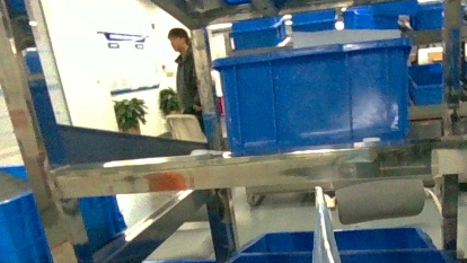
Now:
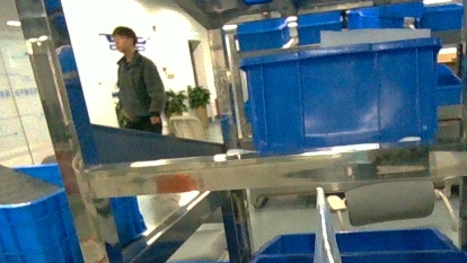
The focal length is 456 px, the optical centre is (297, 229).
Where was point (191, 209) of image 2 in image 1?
[172, 208]
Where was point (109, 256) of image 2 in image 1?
[77, 255]
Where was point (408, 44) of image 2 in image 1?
[378, 45]
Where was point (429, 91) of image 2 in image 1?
[399, 92]
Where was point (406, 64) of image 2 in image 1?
[377, 65]
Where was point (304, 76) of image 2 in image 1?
[276, 76]
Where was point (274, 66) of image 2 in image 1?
[247, 66]
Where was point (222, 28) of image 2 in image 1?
[206, 28]
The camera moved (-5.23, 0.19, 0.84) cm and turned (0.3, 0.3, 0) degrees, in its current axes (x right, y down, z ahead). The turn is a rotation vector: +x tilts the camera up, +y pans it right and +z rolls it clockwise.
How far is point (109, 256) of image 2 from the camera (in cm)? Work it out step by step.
Match in image 1: (77, 255)
Lens distortion: small
With the camera's turn undone = (77, 255) rotated by (-0.3, -0.3, 0) degrees = (74, 257)
Parallax in x = 74 − 109 = -35 px
Pixels from centre = 74 − 297 = -223 px
Depth = (focal length × move right − pixels from centre × move ahead) ÷ parallax = (456 × (-5.23) − (-223) × 0.84) ÷ (-35) = (-2384.88 − (-187.32)) ÷ (-35) = -2197.56 ÷ (-35) = 62.8 cm
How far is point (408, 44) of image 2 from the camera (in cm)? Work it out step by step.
Match in image 1: (378, 45)
Lens distortion: small
With the camera's turn undone = (378, 45) rotated by (-0.3, -0.3, 0) degrees = (375, 48)
Parallax in x = 375 − 408 = -33 px
Pixels from centre = 375 − 297 = 78 px
Depth = (focal length × move right − pixels from centre × move ahead) ÷ parallax = (456 × (-5.23) − 78 × 0.84) ÷ (-33) = (-2384.88 − 65.52) ÷ (-33) = -2450.4 ÷ (-33) = 74.3 cm
